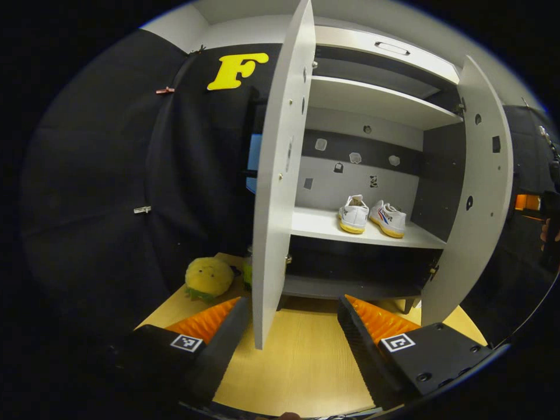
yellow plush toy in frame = yes
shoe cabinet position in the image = column 380, row 99
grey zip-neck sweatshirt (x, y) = not in frame
